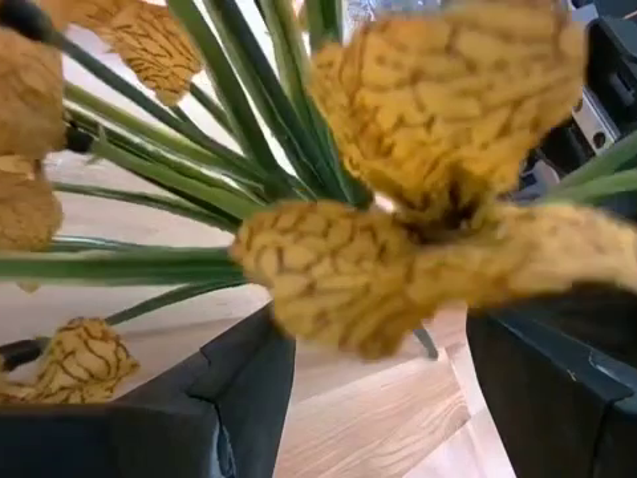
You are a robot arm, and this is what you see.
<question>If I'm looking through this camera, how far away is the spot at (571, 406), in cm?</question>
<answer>Somewhere near 6.3 cm.</answer>
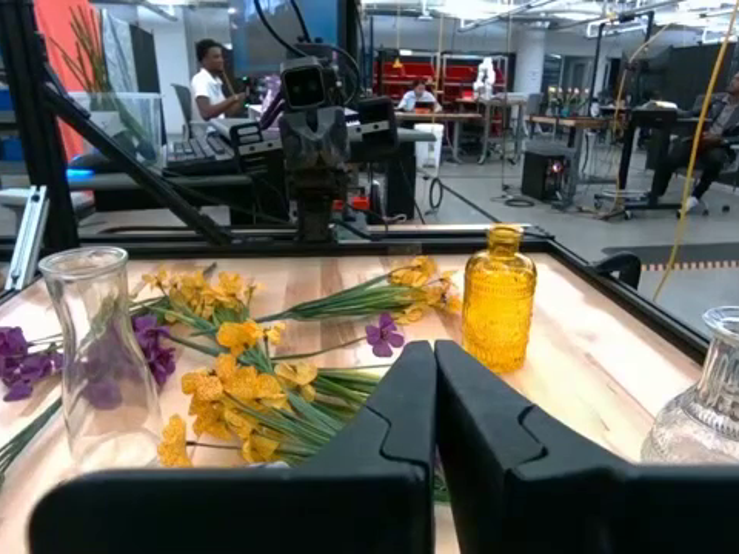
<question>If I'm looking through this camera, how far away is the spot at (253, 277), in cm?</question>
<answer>Somewhere near 64.3 cm.</answer>
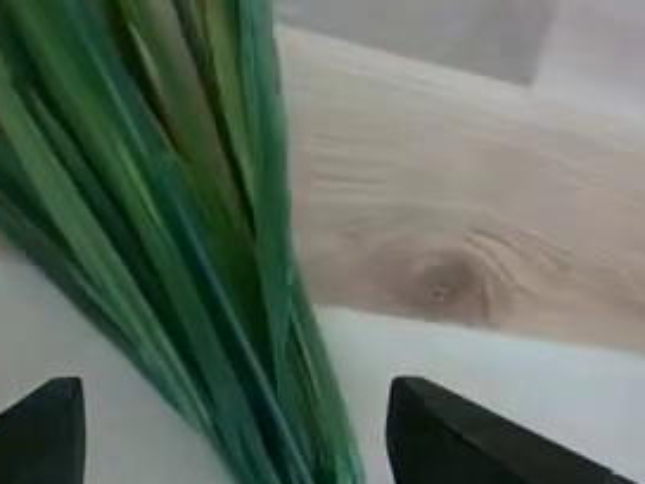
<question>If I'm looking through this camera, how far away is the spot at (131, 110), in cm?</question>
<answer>Somewhere near 10.9 cm.</answer>
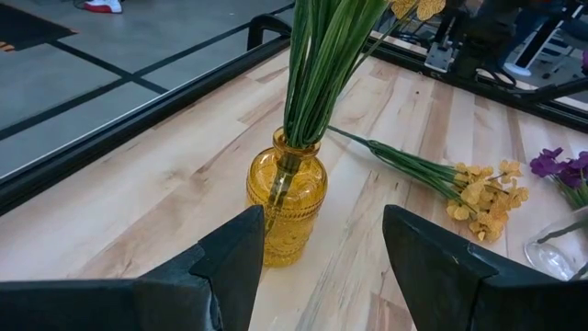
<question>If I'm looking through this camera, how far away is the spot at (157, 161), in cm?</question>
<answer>Somewhere near 33.8 cm.</answer>
